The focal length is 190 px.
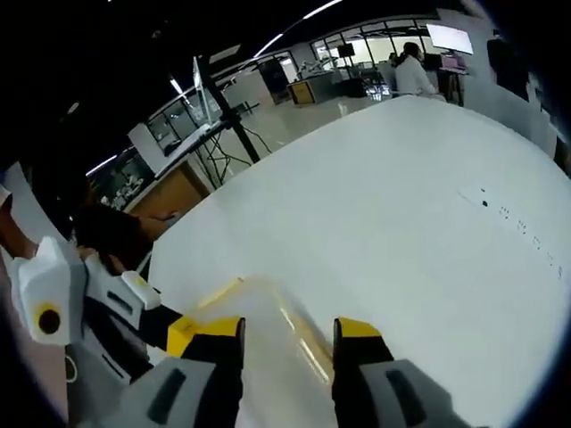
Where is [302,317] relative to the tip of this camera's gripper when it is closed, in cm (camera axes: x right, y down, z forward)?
(0.5, 4.3, 5.7)

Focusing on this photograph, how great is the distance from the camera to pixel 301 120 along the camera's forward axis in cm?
301.5

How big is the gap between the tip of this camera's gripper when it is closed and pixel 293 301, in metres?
0.08

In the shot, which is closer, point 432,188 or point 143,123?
point 432,188

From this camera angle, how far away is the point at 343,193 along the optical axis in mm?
289

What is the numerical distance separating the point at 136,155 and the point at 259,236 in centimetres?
576.0

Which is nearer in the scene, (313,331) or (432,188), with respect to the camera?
(313,331)

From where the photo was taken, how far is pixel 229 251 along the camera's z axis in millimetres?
300

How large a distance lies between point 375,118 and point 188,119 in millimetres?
5795

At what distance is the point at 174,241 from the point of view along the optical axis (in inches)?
16.17

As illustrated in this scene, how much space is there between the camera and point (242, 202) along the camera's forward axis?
38.9cm

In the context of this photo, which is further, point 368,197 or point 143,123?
point 143,123

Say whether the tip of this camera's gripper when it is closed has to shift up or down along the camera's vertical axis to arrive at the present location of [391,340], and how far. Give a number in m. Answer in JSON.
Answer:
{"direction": "down", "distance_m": 0.051}

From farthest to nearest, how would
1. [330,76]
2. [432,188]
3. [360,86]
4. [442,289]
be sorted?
[330,76]
[360,86]
[432,188]
[442,289]

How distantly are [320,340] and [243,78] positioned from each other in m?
6.24

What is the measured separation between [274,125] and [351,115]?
338.7 cm

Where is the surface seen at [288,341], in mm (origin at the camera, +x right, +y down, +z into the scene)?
(1, 121, 172)

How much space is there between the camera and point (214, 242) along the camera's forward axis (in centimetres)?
33.7

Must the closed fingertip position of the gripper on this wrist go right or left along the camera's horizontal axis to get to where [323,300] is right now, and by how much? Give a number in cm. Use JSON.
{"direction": "right", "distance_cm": 2.8}

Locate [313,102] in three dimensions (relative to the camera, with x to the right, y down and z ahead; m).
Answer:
(0.626, -2.968, 3.740)

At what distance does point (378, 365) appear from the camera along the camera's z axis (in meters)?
0.05

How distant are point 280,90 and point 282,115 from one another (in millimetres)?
1658

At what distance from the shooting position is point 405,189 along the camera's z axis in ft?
0.79

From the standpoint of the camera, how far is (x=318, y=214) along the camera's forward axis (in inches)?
10.97

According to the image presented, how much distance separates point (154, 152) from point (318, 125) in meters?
4.54

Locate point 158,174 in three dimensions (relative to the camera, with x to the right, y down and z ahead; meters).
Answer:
(-0.410, -0.168, 0.477)

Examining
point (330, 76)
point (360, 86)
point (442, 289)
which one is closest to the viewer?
point (442, 289)
